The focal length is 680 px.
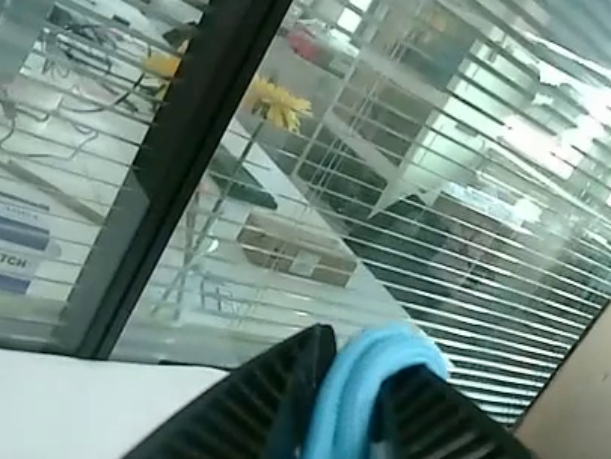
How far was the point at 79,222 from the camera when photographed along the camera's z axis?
715 millimetres

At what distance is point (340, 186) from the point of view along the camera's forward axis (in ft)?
2.81

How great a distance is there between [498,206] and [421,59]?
11.96 inches

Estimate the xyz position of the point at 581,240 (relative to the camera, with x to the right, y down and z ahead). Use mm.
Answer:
(474, 19, 1131)

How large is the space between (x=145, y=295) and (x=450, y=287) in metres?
0.48

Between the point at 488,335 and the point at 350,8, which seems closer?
the point at 350,8

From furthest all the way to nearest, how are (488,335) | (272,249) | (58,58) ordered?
(488,335), (272,249), (58,58)

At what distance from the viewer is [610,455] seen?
60.28 inches

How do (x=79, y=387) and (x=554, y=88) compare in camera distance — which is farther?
(x=554, y=88)

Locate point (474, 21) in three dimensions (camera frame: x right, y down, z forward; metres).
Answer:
(0.201, -0.247, 0.807)

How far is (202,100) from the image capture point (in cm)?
70.0

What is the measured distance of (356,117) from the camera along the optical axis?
815 mm

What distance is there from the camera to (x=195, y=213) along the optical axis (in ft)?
2.56

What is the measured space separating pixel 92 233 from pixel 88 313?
0.297 ft

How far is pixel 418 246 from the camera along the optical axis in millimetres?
972

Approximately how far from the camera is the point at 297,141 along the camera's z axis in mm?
796

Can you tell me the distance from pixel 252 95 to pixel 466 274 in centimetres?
49.2
